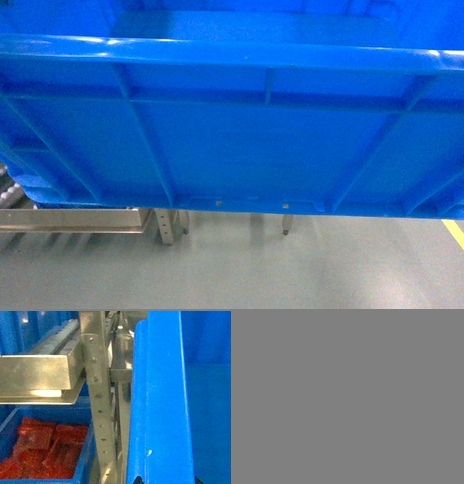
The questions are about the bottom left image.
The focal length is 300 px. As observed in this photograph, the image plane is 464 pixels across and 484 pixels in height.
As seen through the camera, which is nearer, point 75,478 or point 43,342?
point 43,342

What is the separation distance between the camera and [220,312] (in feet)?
0.846

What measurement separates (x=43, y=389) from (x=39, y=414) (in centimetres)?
62.0

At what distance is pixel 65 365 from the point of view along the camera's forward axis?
584 mm

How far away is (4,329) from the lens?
1.809 ft

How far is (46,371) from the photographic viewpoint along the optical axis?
23.09 inches

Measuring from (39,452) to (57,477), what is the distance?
149 millimetres

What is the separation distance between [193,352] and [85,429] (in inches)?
33.82

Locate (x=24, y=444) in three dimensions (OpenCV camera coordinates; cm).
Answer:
(-32.6, 17.2, 109.9)

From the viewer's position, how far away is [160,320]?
12.7 centimetres

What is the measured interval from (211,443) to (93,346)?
0.471 m

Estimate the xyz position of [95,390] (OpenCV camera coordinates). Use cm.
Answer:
(-4.8, -1.6, 75.2)

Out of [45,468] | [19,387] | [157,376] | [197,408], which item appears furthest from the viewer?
[45,468]

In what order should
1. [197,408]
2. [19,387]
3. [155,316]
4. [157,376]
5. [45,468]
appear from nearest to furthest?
[157,376]
[155,316]
[197,408]
[19,387]
[45,468]

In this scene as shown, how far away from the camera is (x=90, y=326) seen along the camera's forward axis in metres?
0.664

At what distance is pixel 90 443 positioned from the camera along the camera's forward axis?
3.238ft

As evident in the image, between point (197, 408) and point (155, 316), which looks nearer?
point (155, 316)

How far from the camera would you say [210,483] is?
241 mm

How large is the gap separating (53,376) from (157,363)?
0.499m

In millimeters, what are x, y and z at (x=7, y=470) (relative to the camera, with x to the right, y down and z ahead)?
(-346, 237, 976)

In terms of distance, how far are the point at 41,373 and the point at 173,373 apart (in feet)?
1.667

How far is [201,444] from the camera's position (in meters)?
0.265
